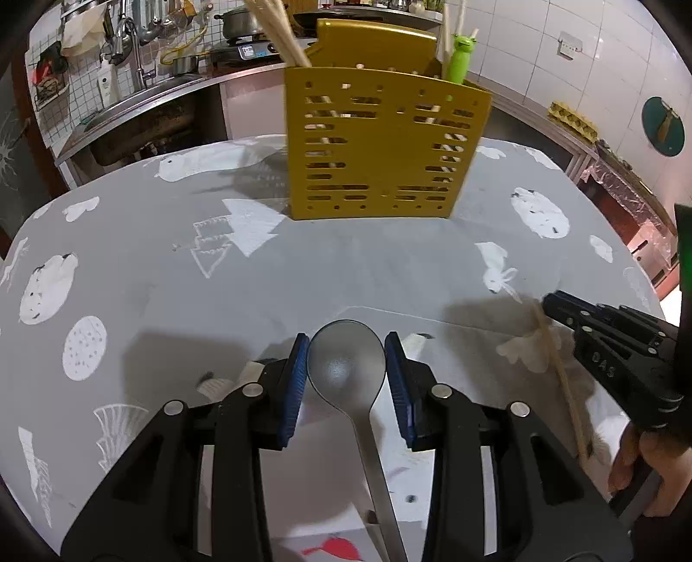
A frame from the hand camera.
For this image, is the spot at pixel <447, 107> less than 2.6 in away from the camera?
no

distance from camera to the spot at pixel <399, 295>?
7.3 in

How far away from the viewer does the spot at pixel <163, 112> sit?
24.6 in

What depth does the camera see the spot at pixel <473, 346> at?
6.5 in

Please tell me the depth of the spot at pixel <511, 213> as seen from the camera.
10.2 in

